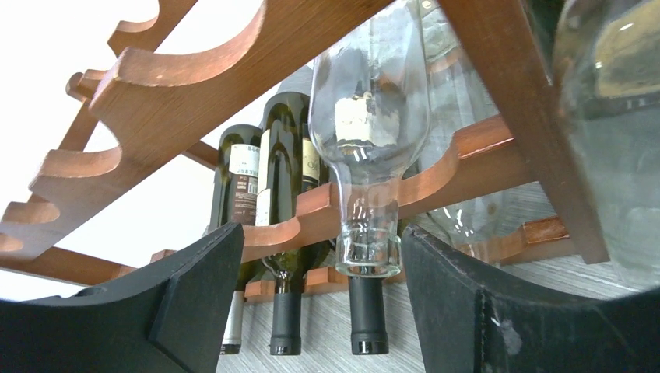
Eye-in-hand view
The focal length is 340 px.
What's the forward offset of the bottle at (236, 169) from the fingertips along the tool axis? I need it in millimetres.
219
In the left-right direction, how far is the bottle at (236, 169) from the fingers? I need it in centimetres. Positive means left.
11.1
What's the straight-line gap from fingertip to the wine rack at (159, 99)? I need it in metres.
0.081
